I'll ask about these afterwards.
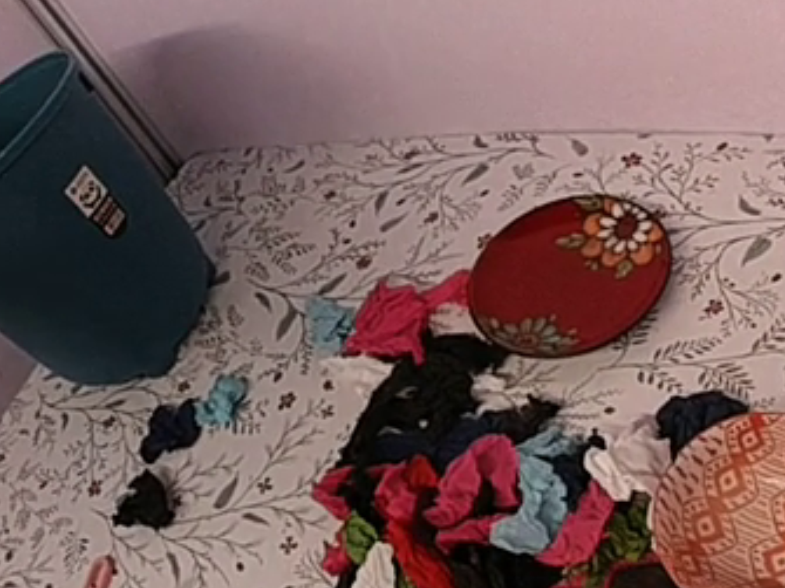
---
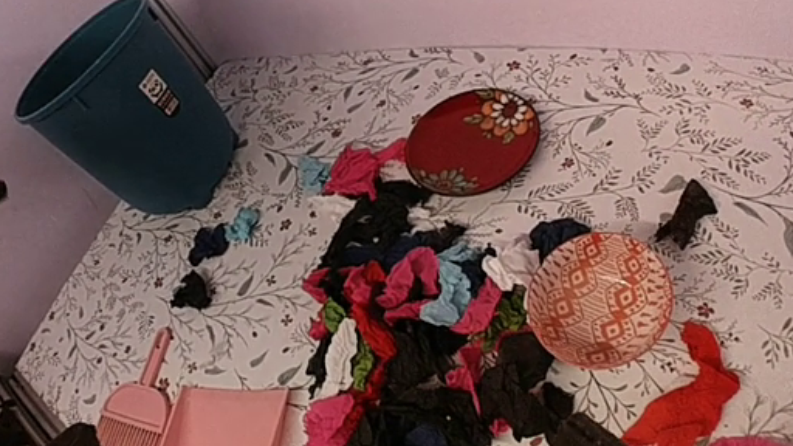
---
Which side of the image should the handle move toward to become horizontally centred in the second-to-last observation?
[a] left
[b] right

b

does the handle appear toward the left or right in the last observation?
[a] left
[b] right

a

